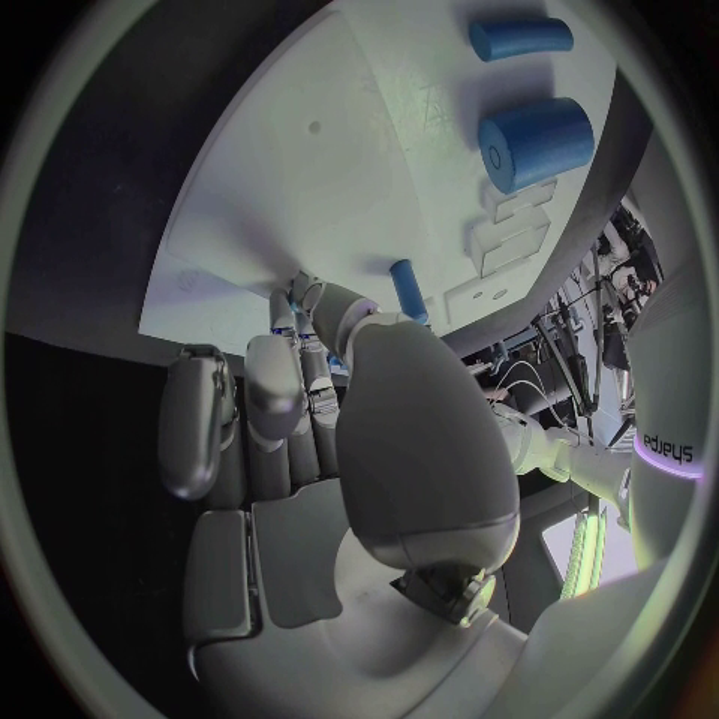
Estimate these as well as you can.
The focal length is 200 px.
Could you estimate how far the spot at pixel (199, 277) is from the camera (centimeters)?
The spot at pixel (199, 277) sits about 11.0 cm away.
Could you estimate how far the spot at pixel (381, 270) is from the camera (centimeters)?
The spot at pixel (381, 270) sits about 13.9 cm away.
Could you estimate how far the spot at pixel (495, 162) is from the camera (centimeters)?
The spot at pixel (495, 162) sits about 6.6 cm away.
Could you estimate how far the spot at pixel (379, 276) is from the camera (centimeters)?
The spot at pixel (379, 276) sits about 14.4 cm away.
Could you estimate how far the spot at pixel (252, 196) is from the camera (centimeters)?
The spot at pixel (252, 196) sits about 7.1 cm away.
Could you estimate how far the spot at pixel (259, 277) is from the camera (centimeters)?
The spot at pixel (259, 277) sits about 11.2 cm away.
